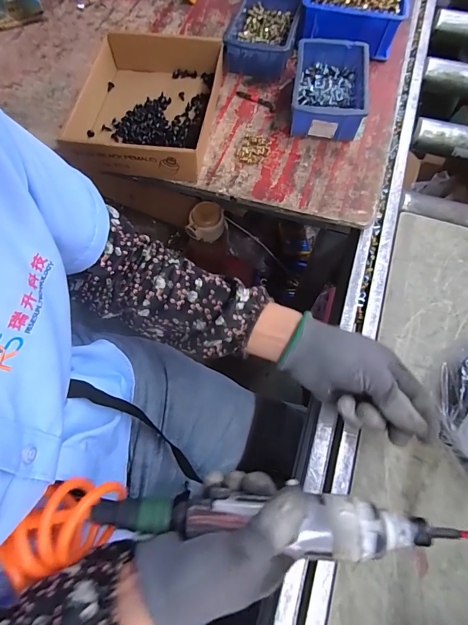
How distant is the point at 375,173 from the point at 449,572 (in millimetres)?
414

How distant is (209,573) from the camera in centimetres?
24.2

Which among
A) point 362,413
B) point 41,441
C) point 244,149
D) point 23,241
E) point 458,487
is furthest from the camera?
point 244,149

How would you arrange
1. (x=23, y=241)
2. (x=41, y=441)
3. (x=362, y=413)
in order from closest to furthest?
(x=23, y=241) < (x=41, y=441) < (x=362, y=413)

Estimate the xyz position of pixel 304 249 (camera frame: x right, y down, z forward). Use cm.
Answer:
(18.2, -17.2, 93.4)

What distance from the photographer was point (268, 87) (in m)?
0.51

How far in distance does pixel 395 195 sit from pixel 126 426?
1.468 feet

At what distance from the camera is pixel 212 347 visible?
14.63 inches

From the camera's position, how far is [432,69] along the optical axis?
58.9 centimetres

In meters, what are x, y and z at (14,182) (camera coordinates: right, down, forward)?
(-0.144, -0.086, 0.219)

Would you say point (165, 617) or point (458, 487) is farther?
point (458, 487)

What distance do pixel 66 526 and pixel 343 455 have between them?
0.831ft

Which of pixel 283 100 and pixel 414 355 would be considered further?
pixel 283 100

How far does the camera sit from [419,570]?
342mm

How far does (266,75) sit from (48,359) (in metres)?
0.51

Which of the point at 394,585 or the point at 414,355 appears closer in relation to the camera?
the point at 394,585

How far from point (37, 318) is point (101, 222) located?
0.12 meters

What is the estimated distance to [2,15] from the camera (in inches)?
20.75

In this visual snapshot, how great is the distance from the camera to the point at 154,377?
491 mm

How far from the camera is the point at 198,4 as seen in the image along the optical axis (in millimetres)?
577

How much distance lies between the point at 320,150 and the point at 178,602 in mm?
483

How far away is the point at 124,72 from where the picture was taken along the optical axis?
1.666ft

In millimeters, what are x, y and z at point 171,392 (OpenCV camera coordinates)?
(-84, 101, 480)
